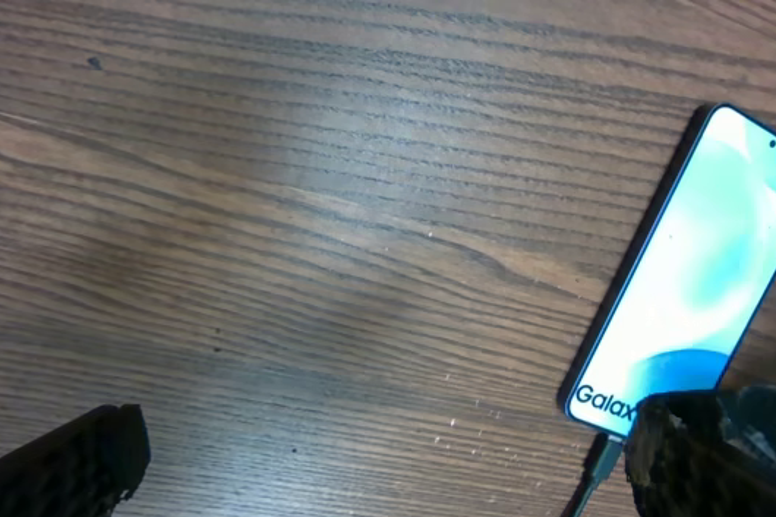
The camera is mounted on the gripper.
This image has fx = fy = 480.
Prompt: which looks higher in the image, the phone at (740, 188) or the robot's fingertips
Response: The phone at (740, 188)

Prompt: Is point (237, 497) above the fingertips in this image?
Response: No

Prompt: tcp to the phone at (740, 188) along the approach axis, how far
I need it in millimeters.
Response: 139 millimeters

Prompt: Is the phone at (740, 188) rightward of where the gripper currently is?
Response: Yes

